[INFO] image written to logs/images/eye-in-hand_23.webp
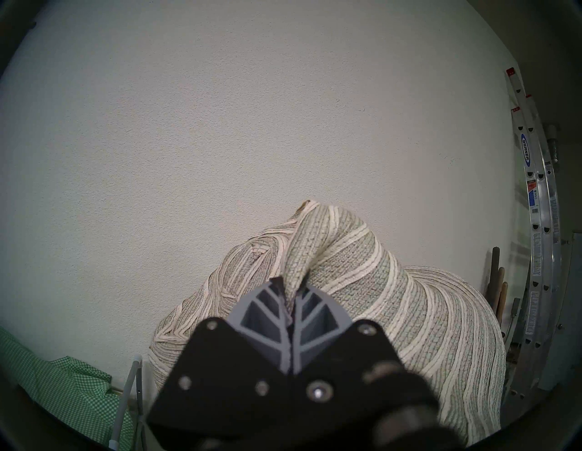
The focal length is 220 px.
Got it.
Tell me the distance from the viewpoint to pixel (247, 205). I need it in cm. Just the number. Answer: 52.9
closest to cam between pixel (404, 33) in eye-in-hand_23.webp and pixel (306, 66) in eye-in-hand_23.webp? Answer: pixel (306, 66) in eye-in-hand_23.webp
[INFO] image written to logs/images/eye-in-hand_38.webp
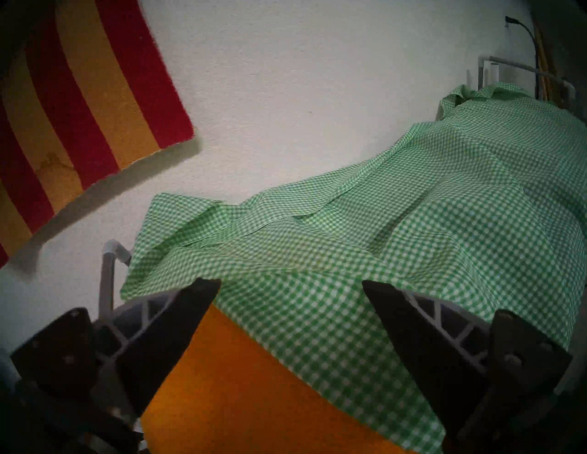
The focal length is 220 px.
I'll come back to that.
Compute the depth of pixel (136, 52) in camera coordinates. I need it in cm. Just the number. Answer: 18.9
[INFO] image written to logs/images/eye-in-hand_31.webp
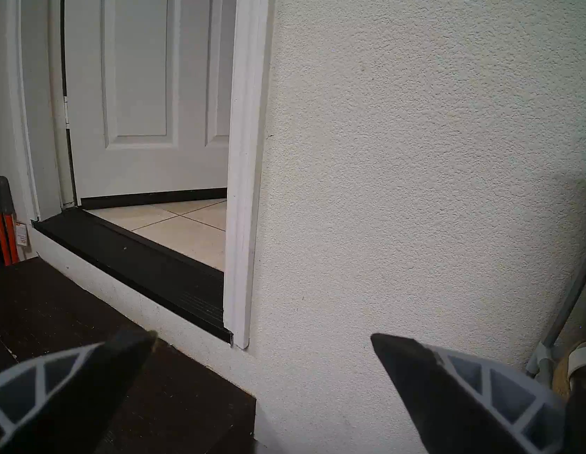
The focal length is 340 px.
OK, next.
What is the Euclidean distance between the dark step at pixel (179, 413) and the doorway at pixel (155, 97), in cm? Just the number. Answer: 96.8
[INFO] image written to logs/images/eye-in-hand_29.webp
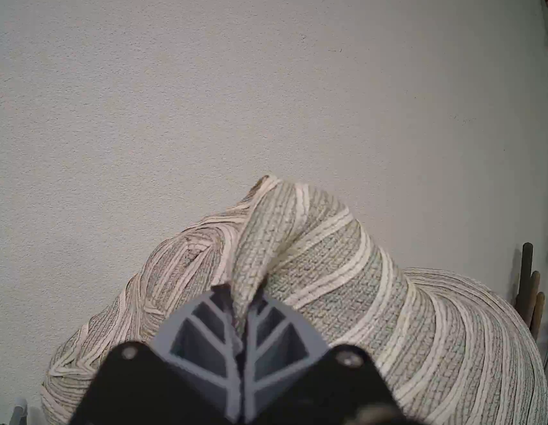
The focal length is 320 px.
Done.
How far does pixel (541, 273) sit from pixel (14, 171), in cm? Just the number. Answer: 165.1
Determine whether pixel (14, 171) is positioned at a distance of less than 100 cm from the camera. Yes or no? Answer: Yes
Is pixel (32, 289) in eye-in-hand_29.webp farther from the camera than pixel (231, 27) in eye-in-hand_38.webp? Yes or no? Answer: Yes
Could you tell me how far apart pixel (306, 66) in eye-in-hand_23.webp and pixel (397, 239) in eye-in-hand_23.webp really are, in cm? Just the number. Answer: 58.6
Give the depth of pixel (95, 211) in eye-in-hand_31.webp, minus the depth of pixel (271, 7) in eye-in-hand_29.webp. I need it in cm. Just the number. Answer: 50.6
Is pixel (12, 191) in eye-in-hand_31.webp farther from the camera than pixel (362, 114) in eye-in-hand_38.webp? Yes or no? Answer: Yes
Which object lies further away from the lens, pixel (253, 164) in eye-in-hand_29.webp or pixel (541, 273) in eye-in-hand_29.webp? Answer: pixel (541, 273) in eye-in-hand_29.webp
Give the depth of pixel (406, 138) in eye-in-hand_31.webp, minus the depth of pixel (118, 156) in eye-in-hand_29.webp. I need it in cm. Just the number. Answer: -6.8
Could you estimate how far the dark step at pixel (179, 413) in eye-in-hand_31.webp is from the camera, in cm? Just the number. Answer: 60.0
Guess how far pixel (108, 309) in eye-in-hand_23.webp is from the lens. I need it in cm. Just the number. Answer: 42.4
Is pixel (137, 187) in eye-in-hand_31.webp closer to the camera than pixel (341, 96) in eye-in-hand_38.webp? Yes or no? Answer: No
